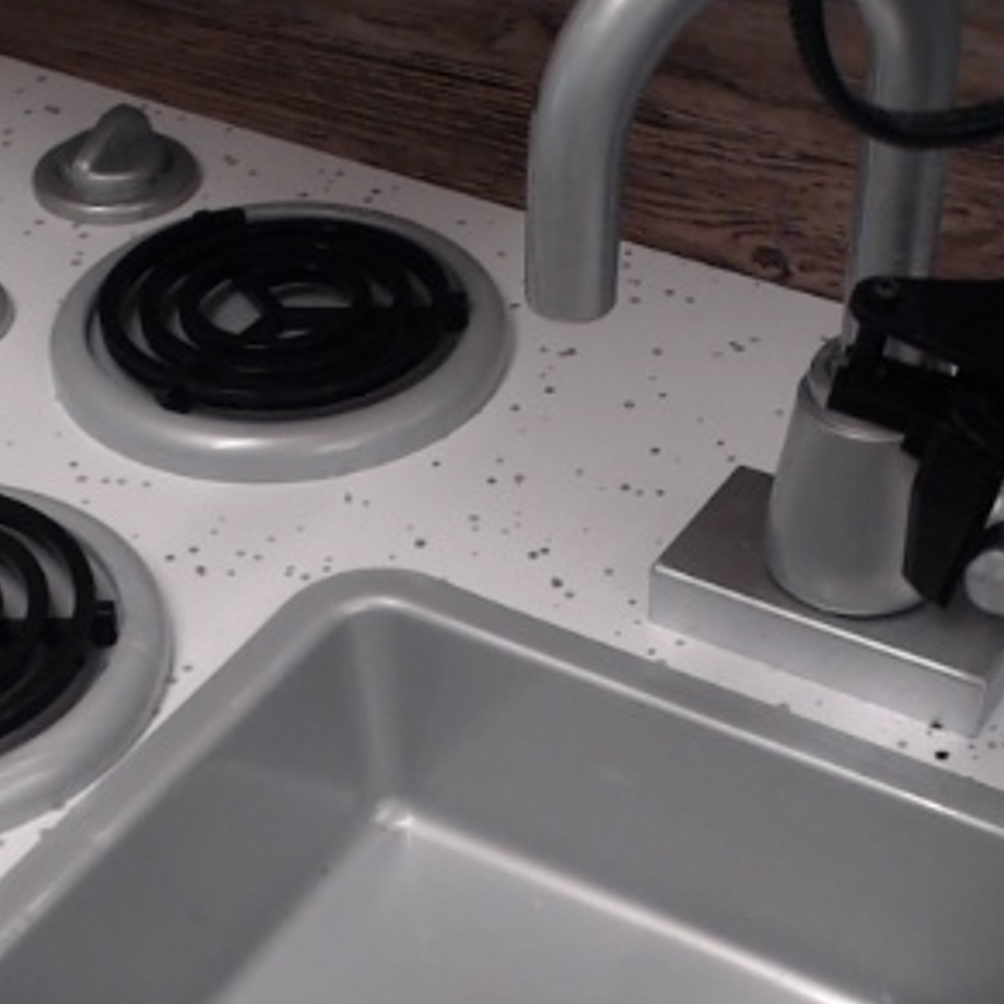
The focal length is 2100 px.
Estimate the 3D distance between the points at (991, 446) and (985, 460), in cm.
0.3
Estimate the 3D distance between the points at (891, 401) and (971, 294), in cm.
2.6
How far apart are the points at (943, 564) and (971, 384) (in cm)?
4.2
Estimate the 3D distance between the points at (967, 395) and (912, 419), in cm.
1.4
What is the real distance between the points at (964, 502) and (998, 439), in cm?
1.5
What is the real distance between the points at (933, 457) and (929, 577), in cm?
3.4
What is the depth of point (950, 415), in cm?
41.8
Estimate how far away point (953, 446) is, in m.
0.418
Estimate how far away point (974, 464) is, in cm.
41.9
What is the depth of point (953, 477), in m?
0.424
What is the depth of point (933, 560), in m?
0.445
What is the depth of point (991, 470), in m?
0.419
